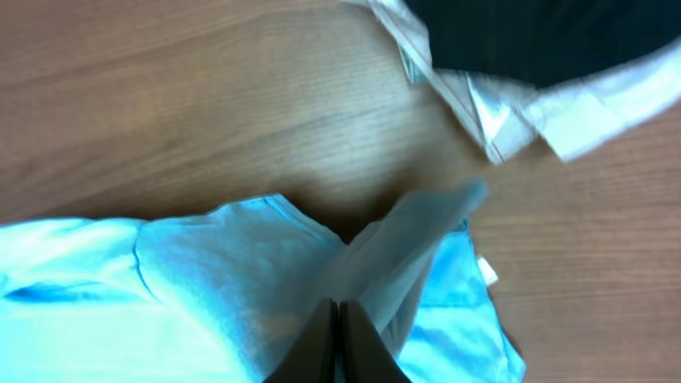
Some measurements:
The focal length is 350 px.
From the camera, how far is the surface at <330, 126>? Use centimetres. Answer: 32.8 centimetres
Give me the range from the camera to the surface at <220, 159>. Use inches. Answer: 13.9 inches
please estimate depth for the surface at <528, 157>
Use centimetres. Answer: 30.4 centimetres
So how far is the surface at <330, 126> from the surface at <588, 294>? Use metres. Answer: 0.287 metres
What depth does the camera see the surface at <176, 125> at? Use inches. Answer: 13.9 inches
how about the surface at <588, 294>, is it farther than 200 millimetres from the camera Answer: yes
